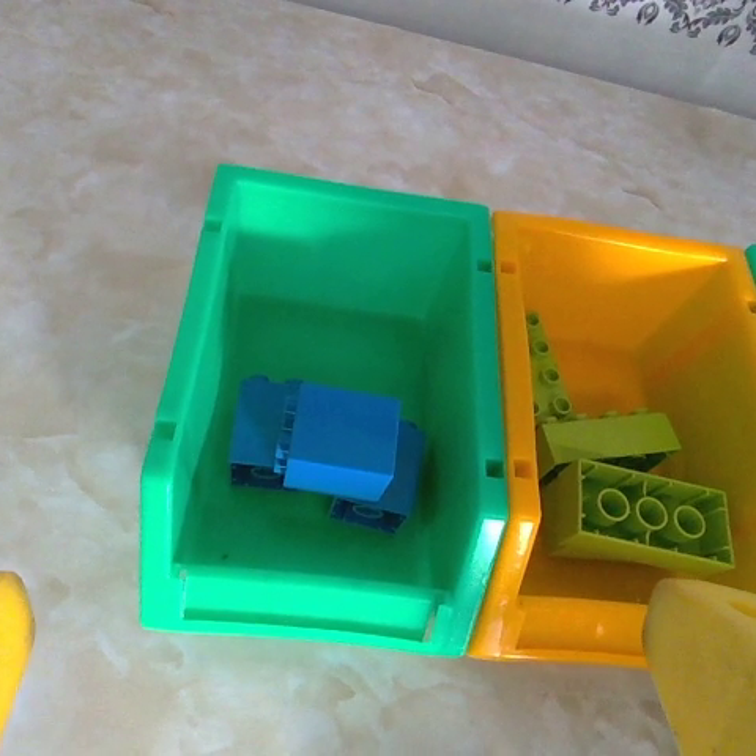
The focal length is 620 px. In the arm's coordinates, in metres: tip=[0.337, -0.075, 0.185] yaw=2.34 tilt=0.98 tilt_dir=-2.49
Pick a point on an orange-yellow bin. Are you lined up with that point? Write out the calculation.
Orange-yellow bin: at (627, 276)
Spot straight below the gripper: (260, 686)
Offset right in the picture ≈ 0.157 m
Offset up in the picture ≈ 0.172 m
Picture right, in the arm's axes = (cos(yaw), sin(yaw)) = (cos(2.34), sin(2.34)) = (-0.696, 0.718)
Picture up, in the arm's axes = (-sin(yaw), cos(yaw)) = (-0.718, -0.696)
Move = offset right × picture right + offset up × picture up = 0.157 × (-0.696, 0.718) + 0.172 × (-0.718, -0.696) = (-0.233, -0.007) m
New position = tip + move = (0.337, -0.075) + (-0.233, -0.007) = (0.104, -0.082) m
Distance to move = √((-0.233)² + (-0.007)²) = 0.233 m
Lined up (within 0.02 m)? 0.233 ≥ 0.02, so no
